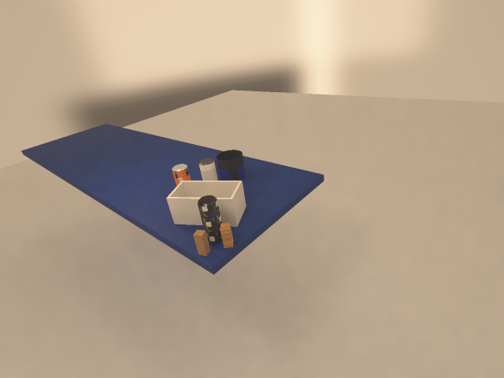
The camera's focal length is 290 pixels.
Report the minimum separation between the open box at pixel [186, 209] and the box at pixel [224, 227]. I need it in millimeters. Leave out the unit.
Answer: 64
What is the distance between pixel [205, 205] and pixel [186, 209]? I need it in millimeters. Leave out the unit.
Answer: 158
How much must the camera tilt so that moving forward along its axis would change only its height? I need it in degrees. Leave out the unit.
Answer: 61
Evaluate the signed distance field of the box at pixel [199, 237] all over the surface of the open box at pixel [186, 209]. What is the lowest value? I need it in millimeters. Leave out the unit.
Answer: 108
